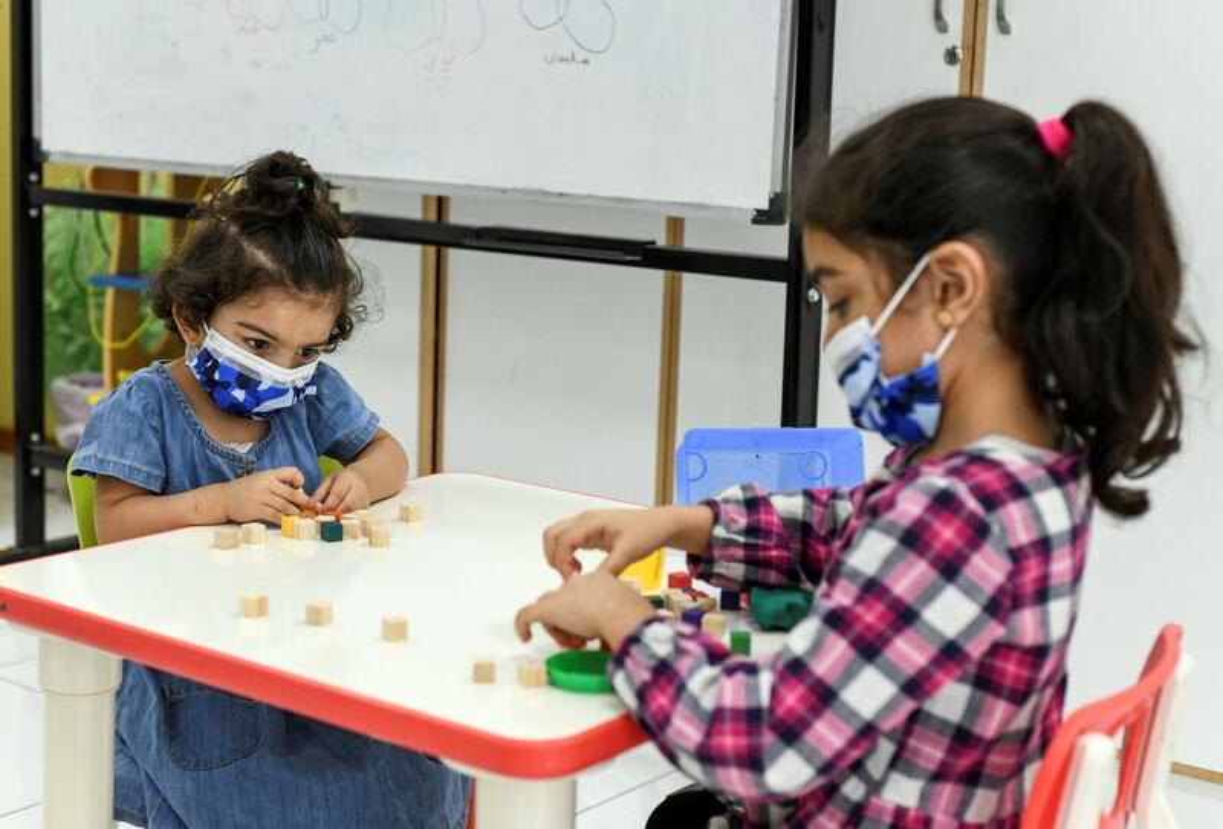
How much depth separates the blue and white face mask seen at x=879, y=392 from the blue plastic tray seen at x=766, y=459? Answer in a sentence. -> The camera's distance to the blue plastic tray seen at x=766, y=459 is greater than its distance to the blue and white face mask seen at x=879, y=392 by 1.8 feet.
Check whether the distance from the camera to point x=1025, y=640 is below 2.6 feet. -> No.
Now find how far the blue plastic tray seen at x=766, y=459 is from the blue and white face mask seen at x=879, y=392. Answer in a sentence. -> The real-world distance between the blue and white face mask seen at x=879, y=392 and the blue plastic tray seen at x=766, y=459 is approximately 1.8 feet.
So how far away from us is point x=1176, y=536 in this picture? Answer in a sentence. -> From where the picture was taken, point x=1176, y=536 is about 9.9 feet away.
How much distance separates the camera from point x=1066, y=568? Answer in a sentence. -> Looking through the camera, point x=1066, y=568 is about 5.4 feet away.
In the actual world, point x=1066, y=568 is how far from point x=1025, y=640? Tell me briefly. -> Straight-line distance, point x=1066, y=568 to point x=1025, y=640: 0.2 feet.
Along the viewing direction, how far away is point x=872, y=271? Answer in a sentence. -> Along the camera's viewing axis, point x=872, y=271 is 5.6 feet out.
